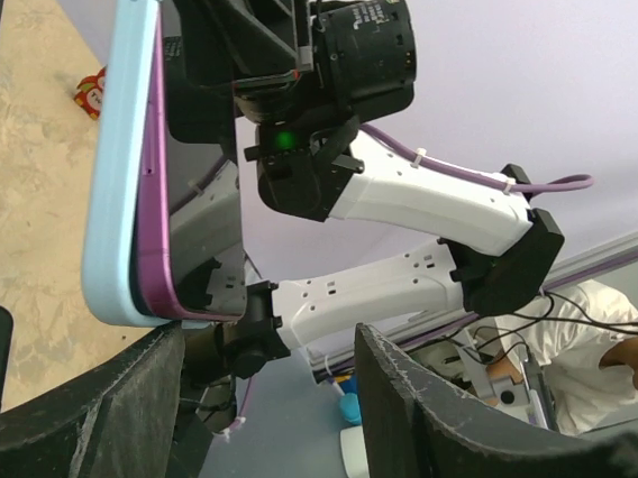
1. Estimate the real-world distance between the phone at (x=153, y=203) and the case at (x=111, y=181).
1.1 cm
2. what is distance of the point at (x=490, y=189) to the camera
42.9 cm
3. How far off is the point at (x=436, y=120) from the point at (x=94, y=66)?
50.9 cm
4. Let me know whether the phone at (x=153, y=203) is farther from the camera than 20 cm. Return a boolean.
False
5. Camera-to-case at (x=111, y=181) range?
11.0 cm
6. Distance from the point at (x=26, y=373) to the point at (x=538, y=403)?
62.9 cm
